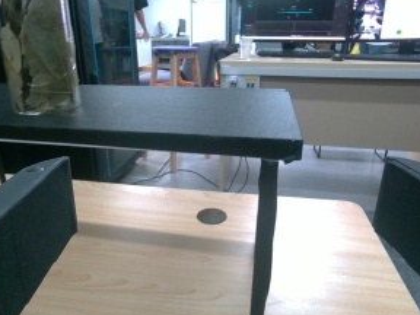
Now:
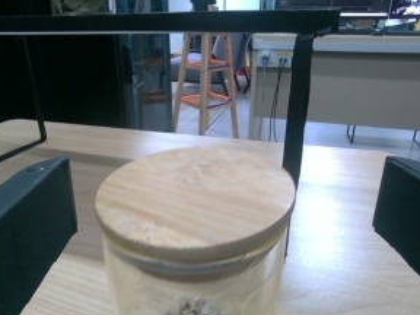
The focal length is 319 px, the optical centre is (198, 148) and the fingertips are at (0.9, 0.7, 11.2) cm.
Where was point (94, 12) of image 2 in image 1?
[58, 110]
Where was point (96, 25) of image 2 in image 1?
[62, 138]
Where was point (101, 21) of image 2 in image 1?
[67, 134]
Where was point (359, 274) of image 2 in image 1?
out of view
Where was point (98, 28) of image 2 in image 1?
[64, 140]
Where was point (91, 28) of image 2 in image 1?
[56, 140]
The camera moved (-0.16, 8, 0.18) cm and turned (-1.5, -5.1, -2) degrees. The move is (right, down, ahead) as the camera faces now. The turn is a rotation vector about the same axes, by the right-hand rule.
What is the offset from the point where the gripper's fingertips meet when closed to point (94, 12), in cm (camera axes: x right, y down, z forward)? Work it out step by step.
In image 1: (58, 110)
Lens distortion: small
Corrected for the turn = (58, 110) rotated by (1.5, 5.1, 2) degrees = (92, 99)
Disparity in y = 99 - 12 = 87 px
Pixels from centre = 99 - 148 = -49 px
Depth = (focal length * move down - pixels from centre * move ahead) / disparity = (319 * 8 - (-49) * 0.18) / 87 = (2552 - (-8.82)) / 87 = 2560.82 / 87 = 29.4 cm
Right of the camera = (x - centre x) * depth / focal length = (94 - 198) * 29.4 / 319 = -9.6 cm
Down from the camera = (y - centre y) * depth / focal length = (12 - 148) * 29.4 / 319 = -12.5 cm
Offset = (right, down, depth) - fingertips = (-9.6, -12.5, 29.4) - (0.9, 0.7, 11.2) = (-10.5, -13.2, 18.2) cm
Would closing now pinch that exact spot? no
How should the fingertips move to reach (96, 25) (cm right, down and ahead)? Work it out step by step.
In image 1: (62, 138)
Lens distortion: small
Corrected for the turn = (62, 138) rotated by (1.5, 5.1, 2) degrees = (95, 126)
Disparity in y = 126 - 25 = 101 px
Pixels from centre = 126 - 148 = -22 px
Depth = (focal length * move down - pixels from centre * move ahead) / disparity = (319 * 8 - (-22) * 0.18) / 101 = (2552 - (-3.96)) / 101 = 2555.96 / 101 = 25.3 cm
Right of the camera = (x - centre x) * depth / focal length = (96 - 198) * 25.3 / 319 = -8.1 cm
Down from the camera = (y - centre y) * depth / focal length = (25 - 148) * 25.3 / 319 = -9.8 cm
Offset = (right, down, depth) - fingertips = (-8.1, -9.8, 25.3) - (0.9, 0.7, 11.2) = (-9.0, -10.5, 14.1) cm
Would closing now pinch that exact spot? no
